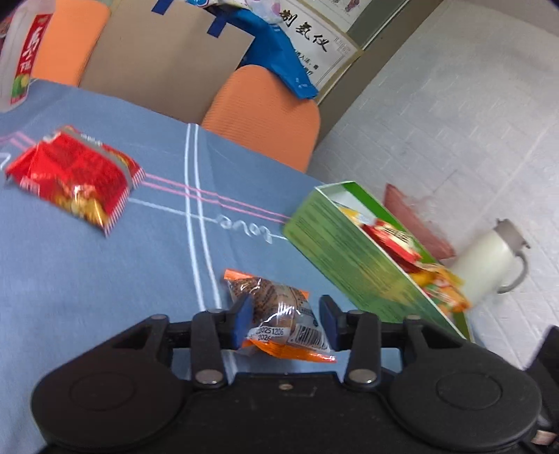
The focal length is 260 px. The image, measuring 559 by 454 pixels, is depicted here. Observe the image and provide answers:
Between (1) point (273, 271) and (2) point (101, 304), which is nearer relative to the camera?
(2) point (101, 304)

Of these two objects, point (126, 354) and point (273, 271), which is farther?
point (273, 271)

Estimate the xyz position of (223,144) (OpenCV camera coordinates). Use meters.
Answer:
(-0.102, -0.154, 0.391)

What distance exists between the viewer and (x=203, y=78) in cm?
59.6

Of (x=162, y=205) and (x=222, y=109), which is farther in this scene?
(x=222, y=109)

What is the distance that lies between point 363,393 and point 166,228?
7.35 inches

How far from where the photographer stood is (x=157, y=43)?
18.17 inches

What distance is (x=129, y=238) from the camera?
162mm

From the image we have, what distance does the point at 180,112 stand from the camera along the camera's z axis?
2.061 ft

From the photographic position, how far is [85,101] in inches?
9.26

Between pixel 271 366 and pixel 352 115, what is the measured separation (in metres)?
1.126

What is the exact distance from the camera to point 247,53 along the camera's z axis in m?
0.620

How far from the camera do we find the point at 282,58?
0.578 m

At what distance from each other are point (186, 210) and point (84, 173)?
102 mm

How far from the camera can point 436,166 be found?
71.4 centimetres

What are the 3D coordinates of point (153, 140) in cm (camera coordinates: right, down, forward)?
(-16.5, -12.3, 27.4)

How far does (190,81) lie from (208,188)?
52.1 centimetres
